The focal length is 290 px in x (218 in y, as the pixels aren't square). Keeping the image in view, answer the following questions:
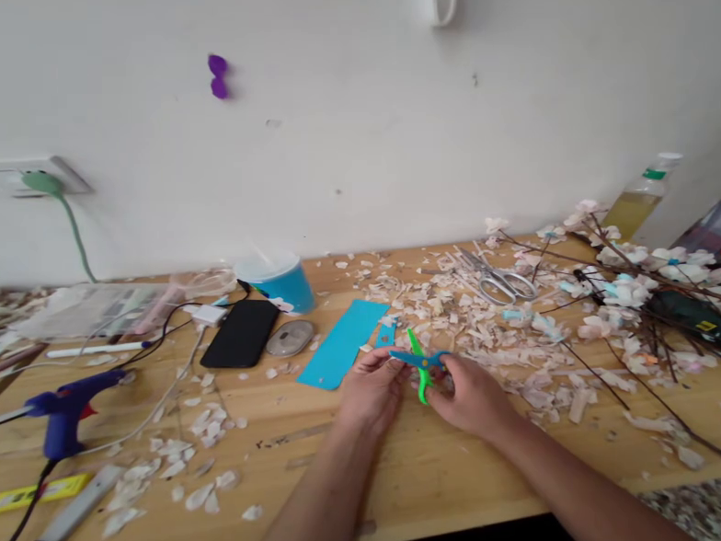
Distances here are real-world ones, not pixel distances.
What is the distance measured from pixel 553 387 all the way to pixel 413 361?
0.206 meters

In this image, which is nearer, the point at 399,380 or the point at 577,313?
the point at 399,380

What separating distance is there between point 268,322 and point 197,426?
0.199 metres

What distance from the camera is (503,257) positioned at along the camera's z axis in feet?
1.976

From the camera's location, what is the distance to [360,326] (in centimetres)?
50.9

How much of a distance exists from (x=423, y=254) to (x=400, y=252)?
0.056 meters

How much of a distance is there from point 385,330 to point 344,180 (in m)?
0.366

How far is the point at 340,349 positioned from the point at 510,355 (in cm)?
26.3

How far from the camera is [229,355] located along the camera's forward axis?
1.620 feet

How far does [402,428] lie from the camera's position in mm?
357

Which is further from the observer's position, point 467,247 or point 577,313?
point 467,247

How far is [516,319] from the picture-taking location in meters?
0.449

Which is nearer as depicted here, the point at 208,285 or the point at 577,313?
the point at 577,313

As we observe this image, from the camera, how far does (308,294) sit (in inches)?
21.12

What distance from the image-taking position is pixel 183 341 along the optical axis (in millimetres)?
551

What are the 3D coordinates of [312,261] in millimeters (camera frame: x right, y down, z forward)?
(-103, -26, 697)

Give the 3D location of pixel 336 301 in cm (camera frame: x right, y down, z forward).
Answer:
(-4.3, 8.0, 57.4)

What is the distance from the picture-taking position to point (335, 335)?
504 millimetres

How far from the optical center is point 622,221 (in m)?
0.528

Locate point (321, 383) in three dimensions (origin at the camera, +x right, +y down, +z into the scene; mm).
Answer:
(-54, 218, 436)

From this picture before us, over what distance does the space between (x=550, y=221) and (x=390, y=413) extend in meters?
0.608
